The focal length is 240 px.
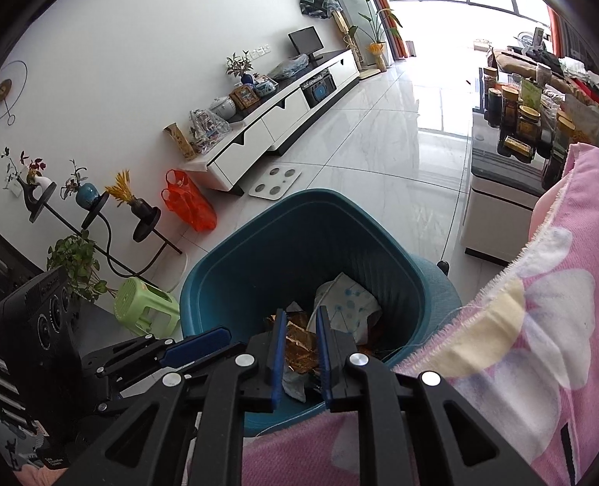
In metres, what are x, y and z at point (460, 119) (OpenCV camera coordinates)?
(1.153, -0.916, 1.243)

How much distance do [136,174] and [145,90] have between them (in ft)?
1.86

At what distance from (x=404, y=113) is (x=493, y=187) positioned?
53.44 inches

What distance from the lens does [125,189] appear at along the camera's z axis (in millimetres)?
1030

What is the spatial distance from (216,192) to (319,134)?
0.87 metres

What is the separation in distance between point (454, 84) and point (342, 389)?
269.3cm

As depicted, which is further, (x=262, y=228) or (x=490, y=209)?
(x=490, y=209)

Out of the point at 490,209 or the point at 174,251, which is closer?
the point at 490,209

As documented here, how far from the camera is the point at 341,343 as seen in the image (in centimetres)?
8.8

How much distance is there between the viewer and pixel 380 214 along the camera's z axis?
1.03 m

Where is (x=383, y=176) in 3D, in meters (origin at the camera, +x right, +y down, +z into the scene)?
(0.444, -0.358, 1.163)

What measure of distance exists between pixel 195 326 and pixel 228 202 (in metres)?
1.44

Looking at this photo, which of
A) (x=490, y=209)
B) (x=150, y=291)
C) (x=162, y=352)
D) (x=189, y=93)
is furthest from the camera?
(x=189, y=93)

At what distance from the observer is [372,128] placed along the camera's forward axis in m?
1.48

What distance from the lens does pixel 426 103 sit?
1.49 metres

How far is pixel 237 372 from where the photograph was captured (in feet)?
0.22

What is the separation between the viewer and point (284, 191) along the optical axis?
53.66 inches

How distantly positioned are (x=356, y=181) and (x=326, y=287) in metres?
0.99

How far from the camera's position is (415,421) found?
0.05 m

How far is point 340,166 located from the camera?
4.369 ft

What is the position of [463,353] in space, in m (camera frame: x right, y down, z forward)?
(0.067, 0.044, 0.071)

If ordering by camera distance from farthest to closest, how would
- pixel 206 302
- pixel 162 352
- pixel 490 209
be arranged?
1. pixel 490 209
2. pixel 206 302
3. pixel 162 352
